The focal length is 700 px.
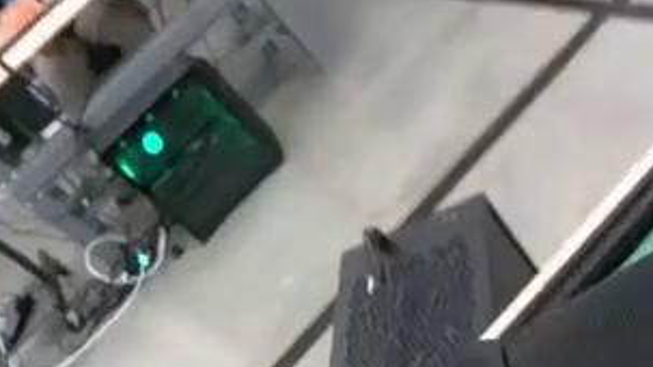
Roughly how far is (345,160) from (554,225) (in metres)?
0.989

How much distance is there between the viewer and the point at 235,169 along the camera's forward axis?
8.852ft

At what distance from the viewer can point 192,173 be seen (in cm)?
265.6

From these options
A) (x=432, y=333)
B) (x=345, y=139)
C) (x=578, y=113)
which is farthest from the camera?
(x=345, y=139)

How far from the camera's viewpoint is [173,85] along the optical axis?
2.620 m

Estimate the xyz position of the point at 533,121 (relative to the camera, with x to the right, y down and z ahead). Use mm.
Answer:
(600, -179, 1975)

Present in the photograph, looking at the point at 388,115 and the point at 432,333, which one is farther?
the point at 388,115

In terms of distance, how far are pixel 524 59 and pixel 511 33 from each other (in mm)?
192

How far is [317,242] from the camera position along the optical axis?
2251 millimetres

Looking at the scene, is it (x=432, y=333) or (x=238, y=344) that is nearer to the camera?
(x=432, y=333)

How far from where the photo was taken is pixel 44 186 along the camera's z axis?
106.57 inches

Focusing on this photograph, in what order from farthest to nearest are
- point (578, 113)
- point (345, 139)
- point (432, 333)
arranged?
point (345, 139) → point (578, 113) → point (432, 333)

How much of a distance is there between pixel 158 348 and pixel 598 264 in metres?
2.201

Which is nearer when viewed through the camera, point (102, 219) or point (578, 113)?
point (578, 113)

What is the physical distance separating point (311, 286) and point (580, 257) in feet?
5.740

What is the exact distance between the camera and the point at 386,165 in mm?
2301

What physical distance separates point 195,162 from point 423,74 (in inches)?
35.04

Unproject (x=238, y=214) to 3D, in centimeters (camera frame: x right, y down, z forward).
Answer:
(-31.9, 12.2, 269.6)

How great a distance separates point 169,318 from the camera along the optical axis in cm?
250.3

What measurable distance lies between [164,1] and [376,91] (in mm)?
890

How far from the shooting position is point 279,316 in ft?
6.962

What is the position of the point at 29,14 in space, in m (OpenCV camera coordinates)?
(-0.976, -0.556, 2.569)

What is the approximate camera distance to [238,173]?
2705 millimetres
